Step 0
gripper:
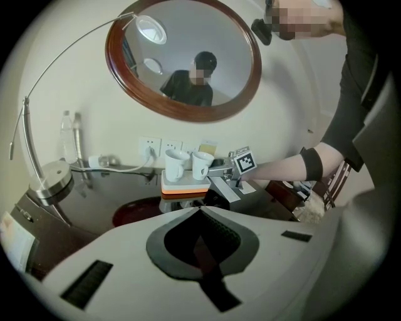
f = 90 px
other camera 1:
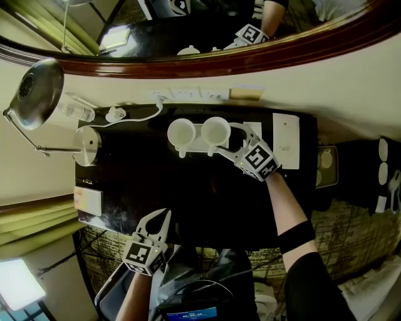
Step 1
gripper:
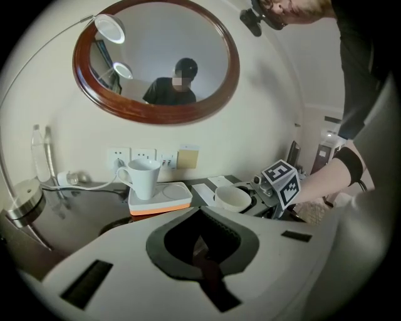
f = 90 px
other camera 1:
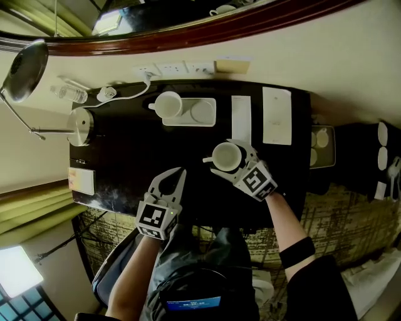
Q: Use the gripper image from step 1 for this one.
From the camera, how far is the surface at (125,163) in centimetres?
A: About 31.3 centimeters.
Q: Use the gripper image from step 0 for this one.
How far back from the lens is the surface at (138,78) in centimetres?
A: About 25.2 centimeters.
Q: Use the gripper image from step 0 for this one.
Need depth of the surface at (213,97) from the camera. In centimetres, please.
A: About 38.5 centimeters.
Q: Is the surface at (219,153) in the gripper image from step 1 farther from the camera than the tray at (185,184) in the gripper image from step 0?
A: Yes.
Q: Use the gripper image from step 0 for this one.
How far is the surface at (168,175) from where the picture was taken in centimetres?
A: About 30.6 centimeters.
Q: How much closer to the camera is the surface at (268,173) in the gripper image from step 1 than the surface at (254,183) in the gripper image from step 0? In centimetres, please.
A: 35.6 centimeters.
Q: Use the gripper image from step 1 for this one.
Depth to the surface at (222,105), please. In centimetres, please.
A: About 42.6 centimeters.
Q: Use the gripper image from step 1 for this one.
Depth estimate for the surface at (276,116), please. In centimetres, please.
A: About 75.7 centimeters.
